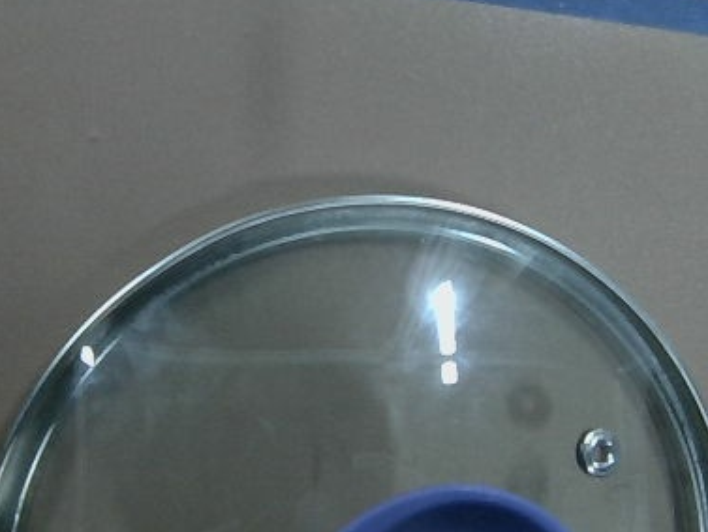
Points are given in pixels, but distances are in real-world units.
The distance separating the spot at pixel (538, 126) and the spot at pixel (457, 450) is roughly 80 millimetres.
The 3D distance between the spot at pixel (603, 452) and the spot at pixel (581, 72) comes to 92 millimetres.
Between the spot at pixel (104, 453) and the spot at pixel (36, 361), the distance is 25 millimetres.
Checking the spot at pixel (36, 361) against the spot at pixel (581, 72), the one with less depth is the spot at pixel (36, 361).
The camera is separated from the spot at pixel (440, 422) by 204 millimetres.
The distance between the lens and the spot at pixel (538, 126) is 212 millimetres.
